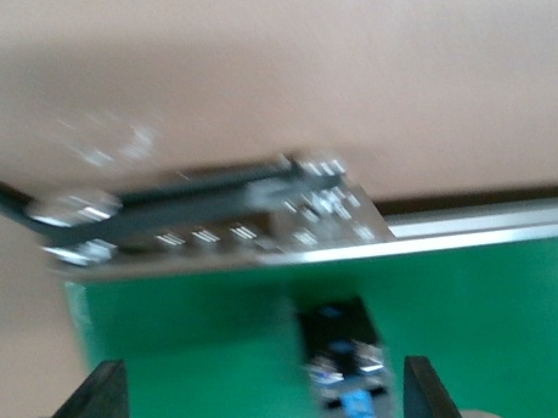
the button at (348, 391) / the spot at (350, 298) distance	3.8 centimetres
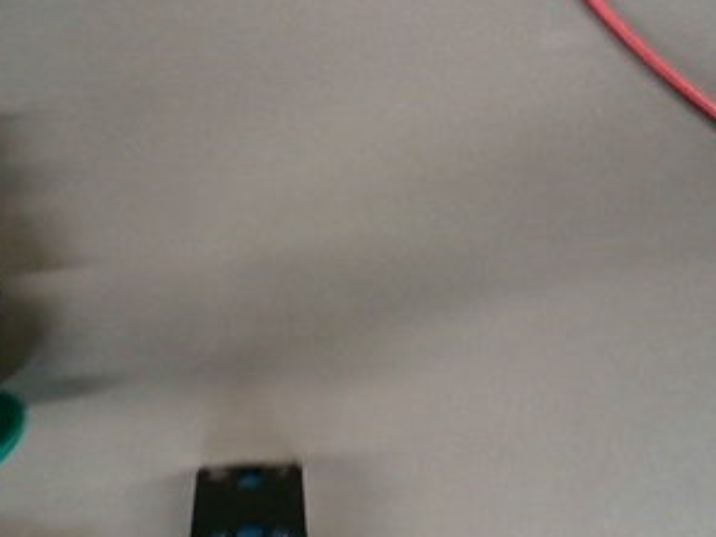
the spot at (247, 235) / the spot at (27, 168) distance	5.2 centimetres
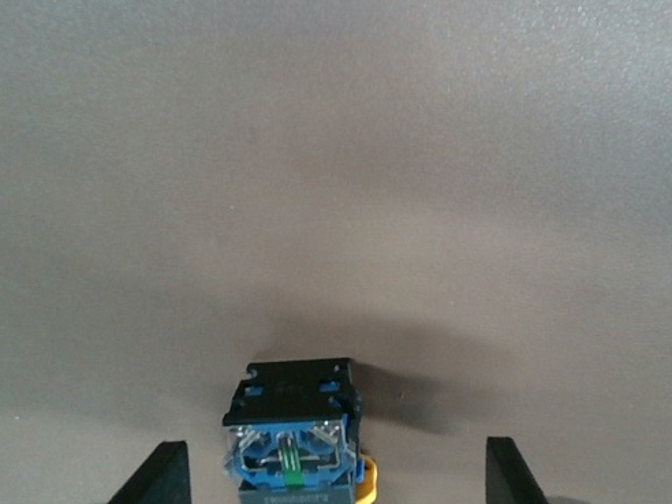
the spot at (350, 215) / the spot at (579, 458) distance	11.4 centimetres
